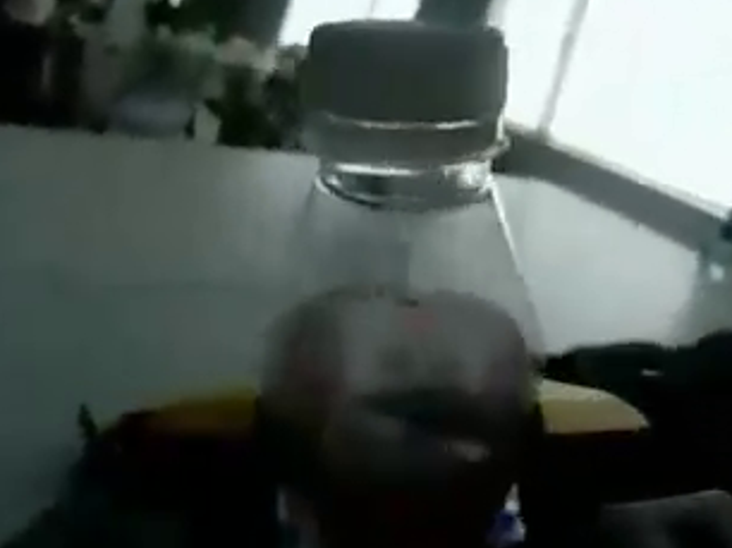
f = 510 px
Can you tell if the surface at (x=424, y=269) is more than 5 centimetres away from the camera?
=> Yes
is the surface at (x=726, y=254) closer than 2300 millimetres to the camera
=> Yes
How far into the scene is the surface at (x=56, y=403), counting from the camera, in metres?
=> 0.341 metres or so.
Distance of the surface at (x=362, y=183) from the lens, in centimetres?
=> Roughly 8.6 centimetres.
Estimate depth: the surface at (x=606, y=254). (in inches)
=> 48.8 inches.
